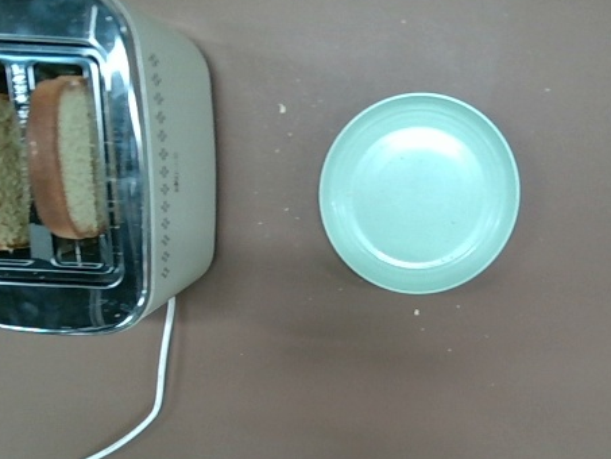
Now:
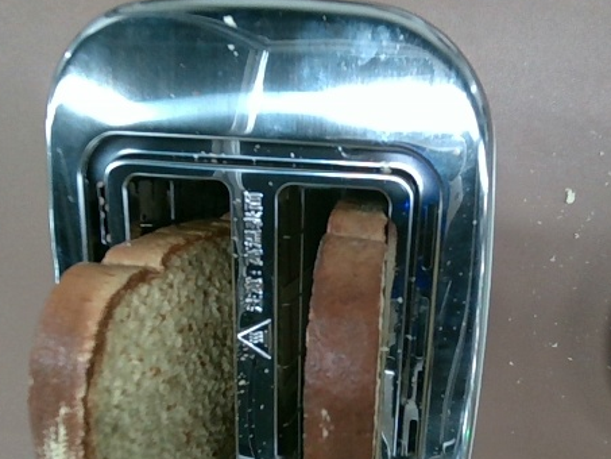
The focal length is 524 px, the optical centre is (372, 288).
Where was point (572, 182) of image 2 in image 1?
[282, 99]
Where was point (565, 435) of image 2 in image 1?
[302, 272]
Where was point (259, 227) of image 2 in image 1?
[23, 84]
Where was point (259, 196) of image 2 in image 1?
[21, 67]
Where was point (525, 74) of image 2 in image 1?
[245, 31]
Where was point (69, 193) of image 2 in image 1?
out of view
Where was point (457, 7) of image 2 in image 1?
out of view
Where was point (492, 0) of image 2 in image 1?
out of view
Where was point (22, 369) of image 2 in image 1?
out of view
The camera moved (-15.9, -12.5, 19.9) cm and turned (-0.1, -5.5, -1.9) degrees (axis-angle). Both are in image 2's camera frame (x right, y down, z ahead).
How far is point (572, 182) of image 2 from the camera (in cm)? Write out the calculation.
Same point in image 1: (282, 99)
Lens distortion: small
With the camera's turn undone = (282, 99) rotated by (0.1, 5.5, 1.9) degrees = (339, 98)
Shift in x = 339 - 572 = -233 px
Pixels from centre = 339 - 372 = -33 px
Depth = (focal length * move right - pixels from centre * move ahead) / shift = (524 * (-15.9) - (-33) * 19.9) / (-233) = (-8331.6 - (-656.7)) / (-233) = -7674.9 / (-233) = 32.9 cm
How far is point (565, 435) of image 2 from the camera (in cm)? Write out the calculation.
Same point in image 1: (302, 272)
Lens distortion: small
With the camera's turn undone = (302, 272) rotated by (0.1, 5.5, 1.9) degrees = (353, 270)
Shift in x = 353 - 565 = -212 px
Pixels from centre = 353 - 372 = -19 px
Depth = (focal length * move right - pixels from centre * move ahead) / shift = (524 * (-15.9) - (-19) * 19.9) / (-212) = (-8331.6 - (-378.1)) / (-212) = -7953.5 / (-212) = 37.5 cm
